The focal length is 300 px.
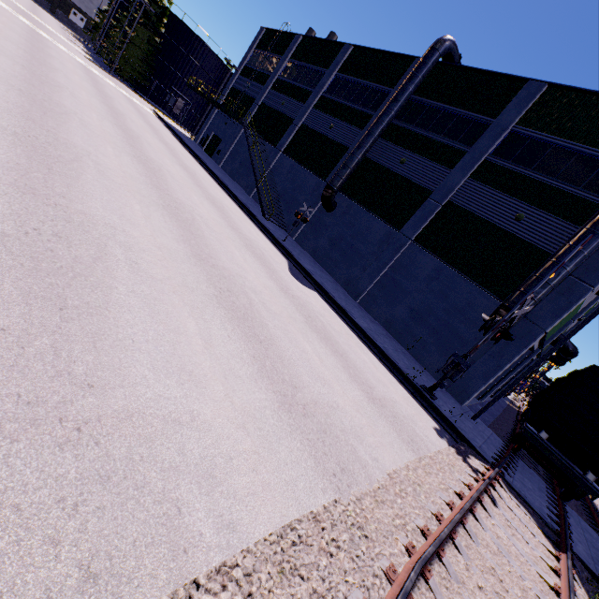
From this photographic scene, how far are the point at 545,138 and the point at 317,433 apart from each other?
1861 centimetres

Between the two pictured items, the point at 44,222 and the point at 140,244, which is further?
the point at 140,244

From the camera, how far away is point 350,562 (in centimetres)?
356

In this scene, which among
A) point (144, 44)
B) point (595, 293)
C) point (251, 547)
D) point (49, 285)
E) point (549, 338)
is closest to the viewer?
point (251, 547)

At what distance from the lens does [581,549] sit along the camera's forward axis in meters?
8.92

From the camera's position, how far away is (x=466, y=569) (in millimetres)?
4898

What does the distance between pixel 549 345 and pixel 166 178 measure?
3096 cm

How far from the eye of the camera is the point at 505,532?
6.80 meters

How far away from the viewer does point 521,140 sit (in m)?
15.7

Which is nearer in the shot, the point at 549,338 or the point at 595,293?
the point at 595,293

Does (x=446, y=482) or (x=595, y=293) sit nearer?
(x=446, y=482)

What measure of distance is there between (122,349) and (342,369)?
20.1 feet

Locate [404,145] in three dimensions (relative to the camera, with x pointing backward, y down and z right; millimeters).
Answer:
(-19766, -10161, 6949)

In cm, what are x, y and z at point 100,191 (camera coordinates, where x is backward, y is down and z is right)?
(-773, -279, -513)

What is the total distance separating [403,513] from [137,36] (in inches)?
2385

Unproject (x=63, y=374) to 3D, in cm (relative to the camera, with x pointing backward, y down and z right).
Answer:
(-324, 81, -255)

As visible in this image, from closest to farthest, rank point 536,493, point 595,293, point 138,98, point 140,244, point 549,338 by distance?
point 140,244
point 536,493
point 595,293
point 549,338
point 138,98

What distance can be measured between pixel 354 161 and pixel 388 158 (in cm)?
234

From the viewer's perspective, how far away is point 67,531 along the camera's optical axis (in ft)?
7.50

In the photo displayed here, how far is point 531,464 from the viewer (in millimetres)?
14195

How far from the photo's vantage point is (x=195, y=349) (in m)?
5.06

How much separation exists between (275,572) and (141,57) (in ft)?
200

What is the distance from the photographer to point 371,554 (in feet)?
12.6
